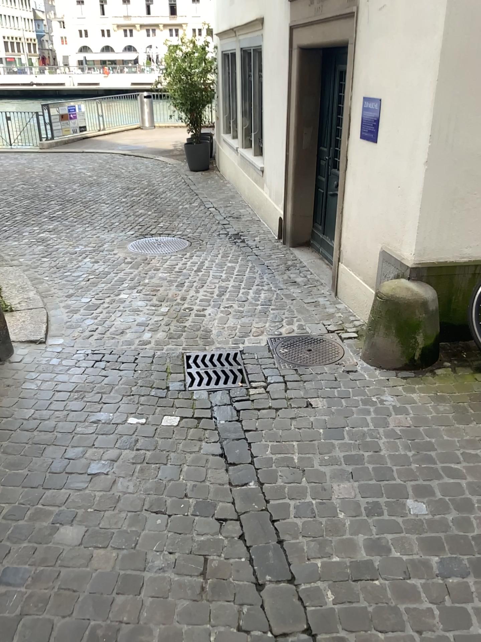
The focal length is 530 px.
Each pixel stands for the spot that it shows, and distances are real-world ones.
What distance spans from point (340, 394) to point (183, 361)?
1.05 metres

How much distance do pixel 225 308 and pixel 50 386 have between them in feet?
5.34

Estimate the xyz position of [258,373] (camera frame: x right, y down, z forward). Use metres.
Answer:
(0.12, 0.37, 3.33)

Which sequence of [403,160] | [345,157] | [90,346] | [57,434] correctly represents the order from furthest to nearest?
1. [345,157]
2. [90,346]
3. [403,160]
4. [57,434]

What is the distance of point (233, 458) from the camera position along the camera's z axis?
8.22ft

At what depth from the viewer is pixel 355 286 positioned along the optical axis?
13.6ft

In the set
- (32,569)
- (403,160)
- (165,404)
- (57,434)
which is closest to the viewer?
(32,569)

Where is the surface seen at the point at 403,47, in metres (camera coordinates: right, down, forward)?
(0.95, -1.54, 3.09)

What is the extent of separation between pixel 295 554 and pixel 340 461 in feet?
1.92

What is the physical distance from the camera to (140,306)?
4.34 m

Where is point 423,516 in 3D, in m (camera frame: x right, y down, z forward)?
(0.71, 0.79, 2.07)

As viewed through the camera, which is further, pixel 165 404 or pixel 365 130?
pixel 365 130

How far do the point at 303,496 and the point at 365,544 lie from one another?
35cm

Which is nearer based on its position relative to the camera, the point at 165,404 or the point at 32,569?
the point at 32,569

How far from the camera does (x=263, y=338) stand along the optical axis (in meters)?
3.82

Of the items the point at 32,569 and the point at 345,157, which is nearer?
the point at 32,569

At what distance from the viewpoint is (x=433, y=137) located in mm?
2998

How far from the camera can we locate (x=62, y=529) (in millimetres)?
2045

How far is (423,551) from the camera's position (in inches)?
75.4

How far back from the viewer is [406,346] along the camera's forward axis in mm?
3221

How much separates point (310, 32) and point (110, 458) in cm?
375

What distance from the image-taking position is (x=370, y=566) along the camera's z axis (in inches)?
73.7

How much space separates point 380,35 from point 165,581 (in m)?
3.27
